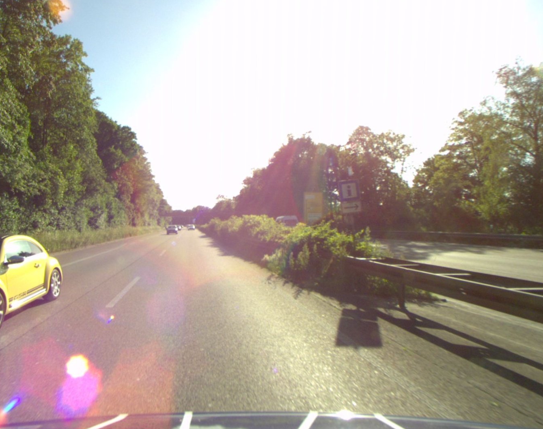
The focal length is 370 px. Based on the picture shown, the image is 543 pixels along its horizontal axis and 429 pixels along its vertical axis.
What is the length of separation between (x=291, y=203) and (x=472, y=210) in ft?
136

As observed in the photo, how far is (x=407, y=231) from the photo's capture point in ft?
119

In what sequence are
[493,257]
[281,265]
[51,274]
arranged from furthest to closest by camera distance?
[493,257] → [281,265] → [51,274]

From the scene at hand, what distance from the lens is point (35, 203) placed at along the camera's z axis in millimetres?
24548

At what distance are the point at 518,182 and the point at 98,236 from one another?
31.2 meters

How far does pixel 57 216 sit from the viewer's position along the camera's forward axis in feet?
89.6

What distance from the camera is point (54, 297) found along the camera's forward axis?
22.9ft

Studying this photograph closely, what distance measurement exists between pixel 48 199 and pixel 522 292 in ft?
88.5

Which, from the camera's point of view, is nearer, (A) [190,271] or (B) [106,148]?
(A) [190,271]

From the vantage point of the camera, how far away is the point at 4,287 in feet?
16.6

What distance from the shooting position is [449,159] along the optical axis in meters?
62.0

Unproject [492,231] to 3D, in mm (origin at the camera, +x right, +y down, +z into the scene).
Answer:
(14231, 1205, 28860)

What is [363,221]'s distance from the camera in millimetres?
46174

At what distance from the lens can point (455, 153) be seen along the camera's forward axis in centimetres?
6073

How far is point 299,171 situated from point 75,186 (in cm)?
4064

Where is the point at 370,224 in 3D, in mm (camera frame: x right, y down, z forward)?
(10052, 1185, 43461)

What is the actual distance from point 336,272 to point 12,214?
1932 cm

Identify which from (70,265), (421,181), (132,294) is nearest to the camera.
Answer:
(132,294)

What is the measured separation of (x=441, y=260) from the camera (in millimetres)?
18899

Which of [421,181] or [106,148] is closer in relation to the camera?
[106,148]

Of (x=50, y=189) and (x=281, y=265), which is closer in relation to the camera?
(x=281, y=265)

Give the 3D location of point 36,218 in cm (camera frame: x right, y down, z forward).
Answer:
(-1660, 23, 2312)

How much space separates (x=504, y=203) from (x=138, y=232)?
141 feet
